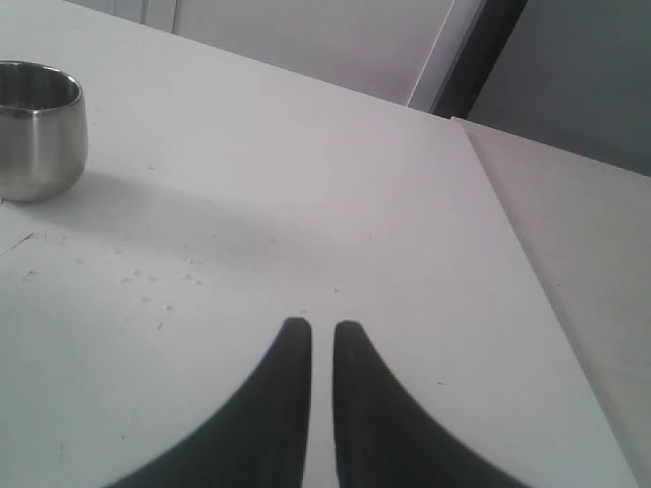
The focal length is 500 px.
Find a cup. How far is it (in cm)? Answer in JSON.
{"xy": [39, 132], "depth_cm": 31.9}
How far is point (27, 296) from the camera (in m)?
0.307
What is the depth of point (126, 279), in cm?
34.0
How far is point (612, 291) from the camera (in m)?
0.529
